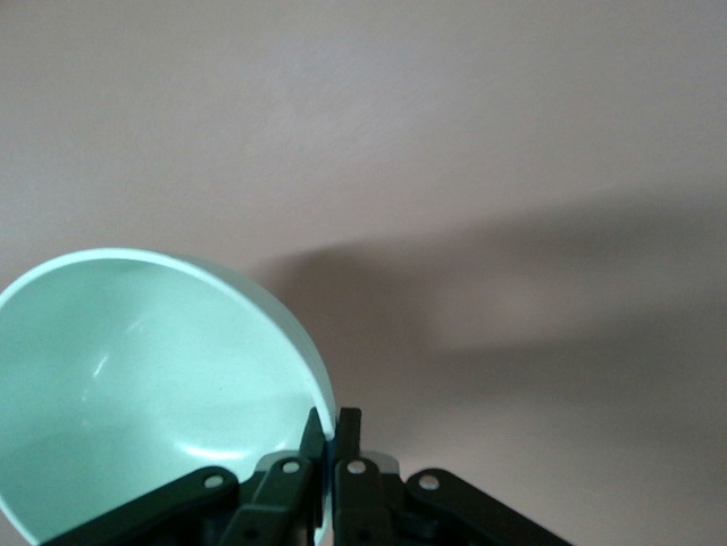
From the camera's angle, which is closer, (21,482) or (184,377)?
(21,482)

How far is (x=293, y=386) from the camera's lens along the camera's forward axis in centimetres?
18.1

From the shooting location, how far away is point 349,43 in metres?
0.216

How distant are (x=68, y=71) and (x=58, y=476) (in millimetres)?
211

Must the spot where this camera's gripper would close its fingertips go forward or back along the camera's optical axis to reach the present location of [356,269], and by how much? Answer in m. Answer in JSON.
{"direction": "forward", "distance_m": 0.076}

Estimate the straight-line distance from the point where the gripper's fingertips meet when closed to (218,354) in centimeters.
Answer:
6.0

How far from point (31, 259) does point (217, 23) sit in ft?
0.623

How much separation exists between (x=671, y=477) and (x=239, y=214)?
0.272 m

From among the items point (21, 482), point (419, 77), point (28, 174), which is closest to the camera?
point (21, 482)

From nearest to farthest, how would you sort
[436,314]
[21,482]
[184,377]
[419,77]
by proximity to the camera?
1. [21,482]
2. [184,377]
3. [419,77]
4. [436,314]

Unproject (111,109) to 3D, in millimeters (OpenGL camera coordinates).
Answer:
(-142, 92, -243)

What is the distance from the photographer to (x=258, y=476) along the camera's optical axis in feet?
0.397

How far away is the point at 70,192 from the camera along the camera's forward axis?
0.852ft

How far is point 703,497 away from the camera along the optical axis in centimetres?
23.0

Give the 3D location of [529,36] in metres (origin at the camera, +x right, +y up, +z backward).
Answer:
(0.075, 0.109, -0.200)

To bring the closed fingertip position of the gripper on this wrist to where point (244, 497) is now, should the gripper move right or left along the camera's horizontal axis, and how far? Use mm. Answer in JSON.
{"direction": "left", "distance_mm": 20}

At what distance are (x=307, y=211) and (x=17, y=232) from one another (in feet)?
0.626

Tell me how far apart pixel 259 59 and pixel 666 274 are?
0.226m

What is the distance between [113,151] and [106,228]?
45 mm

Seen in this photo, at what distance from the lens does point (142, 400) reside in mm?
183

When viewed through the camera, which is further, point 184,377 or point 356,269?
point 356,269

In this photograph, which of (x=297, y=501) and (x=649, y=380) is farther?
(x=649, y=380)

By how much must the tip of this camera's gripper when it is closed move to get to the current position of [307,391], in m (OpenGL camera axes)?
(-0.013, 0.012, -0.016)

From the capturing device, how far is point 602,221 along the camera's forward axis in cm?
21.0

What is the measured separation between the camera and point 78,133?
250 mm

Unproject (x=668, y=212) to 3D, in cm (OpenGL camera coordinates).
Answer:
(14.1, 2.9, -20.4)

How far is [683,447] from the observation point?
22.6cm
